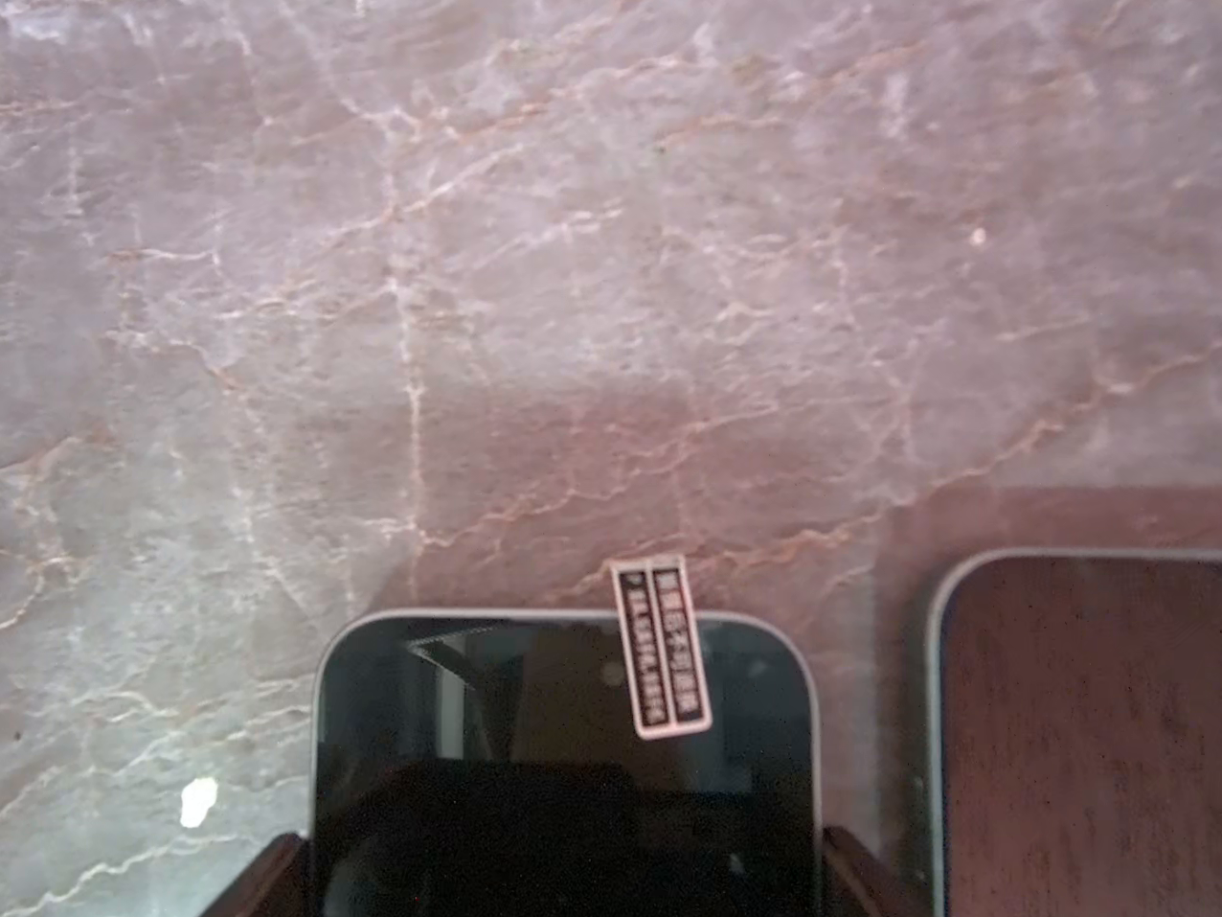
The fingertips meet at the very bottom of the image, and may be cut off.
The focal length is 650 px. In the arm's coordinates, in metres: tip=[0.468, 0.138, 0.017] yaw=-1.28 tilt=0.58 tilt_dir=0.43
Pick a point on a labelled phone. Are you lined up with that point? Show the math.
Labelled phone: at (571, 890)
Going straight down, the gripper lands at: (543, 874)
Offset right in the image ~ 0.004 m
Offset up in the image ~ 0.001 m
Image right, in the arm's axes = (cos(yaw), sin(yaw)) = (cos(-1.28), sin(-1.28)) = (0.287, -0.958)
Image up, in the arm's axes = (-sin(yaw), cos(yaw)) = (0.958, 0.287)
Move = offset right * image right + offset up * image up = 0.004 * (0.287, -0.958) + 0.001 * (0.958, 0.287) = (0.002, -0.004) m
Target = tip + move = (0.468, 0.138) + (0.002, -0.004) = (0.470, 0.134) m
Distance to move = sqrt(0.002**2 + (-0.004)**2) = 0.004 m
Lined up (within 0.02 m)? 0.004 < 0.02, so yes
